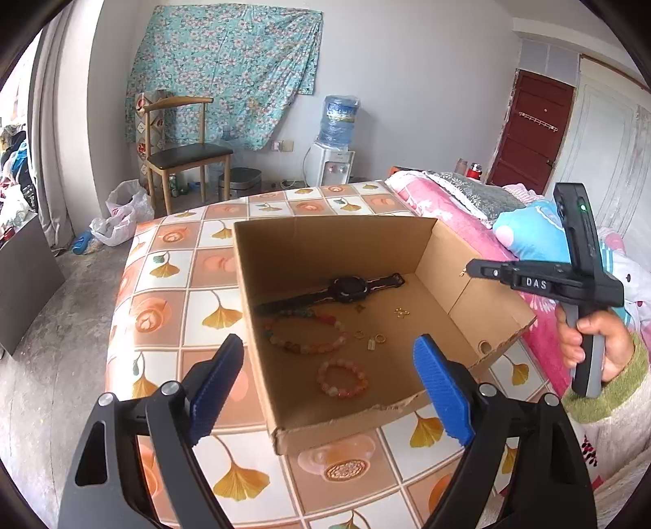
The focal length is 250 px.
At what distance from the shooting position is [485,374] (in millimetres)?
281

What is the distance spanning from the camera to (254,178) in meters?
1.386

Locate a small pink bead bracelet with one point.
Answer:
(343, 377)

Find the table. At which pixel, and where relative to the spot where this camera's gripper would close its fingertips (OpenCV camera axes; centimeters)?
(178, 285), offset (-21.4, -1.9, 18.9)

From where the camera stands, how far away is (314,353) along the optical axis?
276 mm

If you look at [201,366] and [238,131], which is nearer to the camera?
[201,366]

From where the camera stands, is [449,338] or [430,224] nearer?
[449,338]

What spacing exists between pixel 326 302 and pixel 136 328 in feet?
0.861

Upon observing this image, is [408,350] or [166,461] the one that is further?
[408,350]

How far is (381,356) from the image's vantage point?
28.6cm

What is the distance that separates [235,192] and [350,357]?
52.99 inches

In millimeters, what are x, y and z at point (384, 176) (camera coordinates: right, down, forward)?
(530, -891, 2117)

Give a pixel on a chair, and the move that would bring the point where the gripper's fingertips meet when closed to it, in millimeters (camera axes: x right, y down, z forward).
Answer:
(183, 150), offset (-763, -698, 933)

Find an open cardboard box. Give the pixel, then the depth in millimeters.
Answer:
(325, 240), 319 millimeters

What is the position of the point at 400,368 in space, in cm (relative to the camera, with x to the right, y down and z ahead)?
(9.0, 11.3, 27.7)

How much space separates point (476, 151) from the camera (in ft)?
7.200

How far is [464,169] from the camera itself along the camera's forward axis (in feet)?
3.965

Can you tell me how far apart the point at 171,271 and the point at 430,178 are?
818mm

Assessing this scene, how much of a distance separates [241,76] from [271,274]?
169.0 centimetres

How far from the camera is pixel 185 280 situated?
1.082ft

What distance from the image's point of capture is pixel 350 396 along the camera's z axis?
0.792ft

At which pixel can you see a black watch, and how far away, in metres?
(349, 289), 0.349 metres

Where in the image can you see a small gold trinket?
(463,272)
